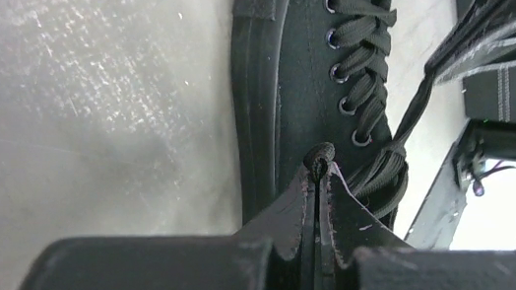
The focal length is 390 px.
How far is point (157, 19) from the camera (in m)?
0.151
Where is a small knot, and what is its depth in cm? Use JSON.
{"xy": [317, 170], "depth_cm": 13.2}
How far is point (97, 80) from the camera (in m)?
0.135
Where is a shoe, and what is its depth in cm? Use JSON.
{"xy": [313, 15], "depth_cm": 17.2}
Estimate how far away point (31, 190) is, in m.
0.122
